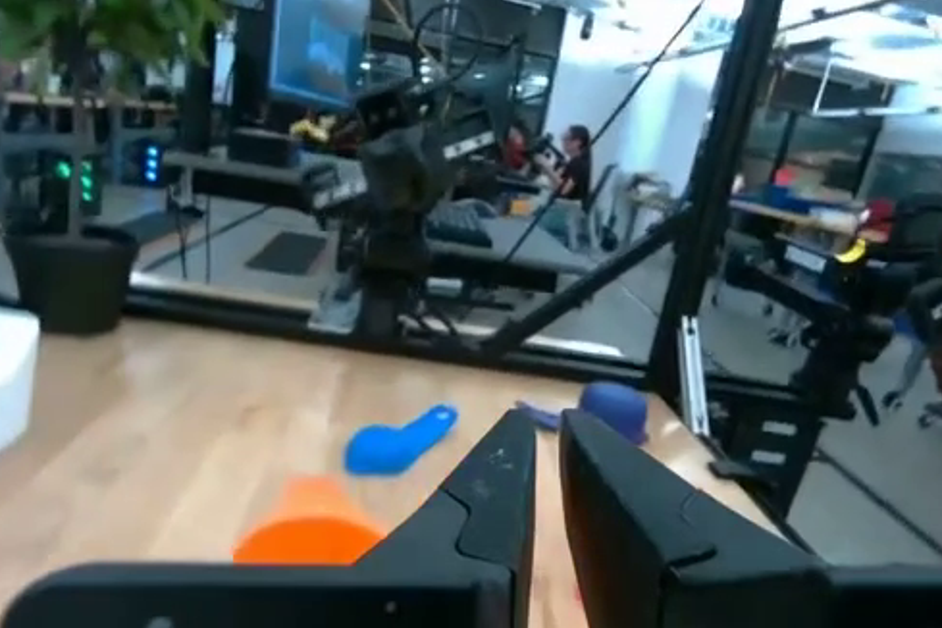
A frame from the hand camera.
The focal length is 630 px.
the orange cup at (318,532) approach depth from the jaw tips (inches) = 7
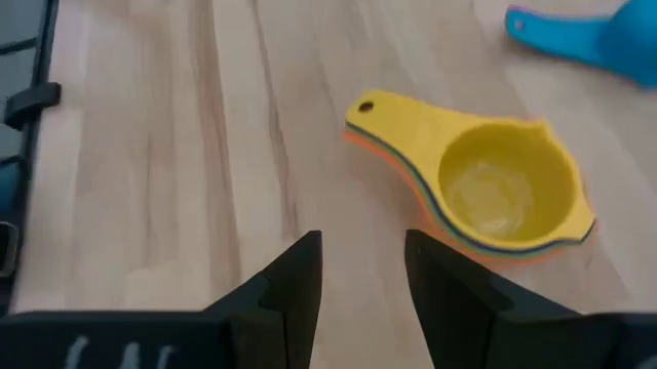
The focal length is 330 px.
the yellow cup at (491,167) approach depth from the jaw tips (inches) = 3
